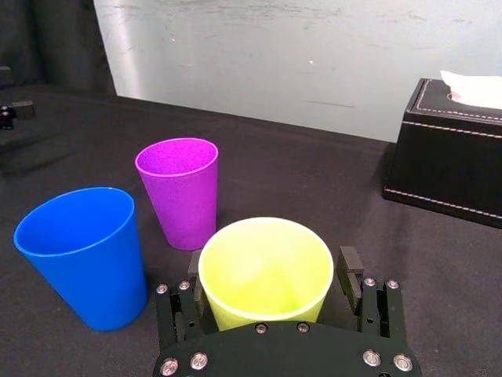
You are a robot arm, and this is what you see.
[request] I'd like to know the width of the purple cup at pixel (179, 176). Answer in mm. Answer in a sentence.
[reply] It measures about 52 millimetres.
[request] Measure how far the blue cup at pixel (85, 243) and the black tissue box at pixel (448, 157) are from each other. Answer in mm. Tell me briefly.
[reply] Looks like 302 millimetres.
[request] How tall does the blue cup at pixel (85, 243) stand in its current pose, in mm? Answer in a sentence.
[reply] Its top is 83 millimetres up.
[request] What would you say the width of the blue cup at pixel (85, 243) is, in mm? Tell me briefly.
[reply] 58 millimetres or so.
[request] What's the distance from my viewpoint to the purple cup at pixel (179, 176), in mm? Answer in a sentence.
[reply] Its depth is about 213 millimetres.
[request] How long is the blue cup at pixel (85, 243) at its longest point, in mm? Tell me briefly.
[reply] close to 91 millimetres
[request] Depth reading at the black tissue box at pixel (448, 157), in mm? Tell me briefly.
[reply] About 271 millimetres.
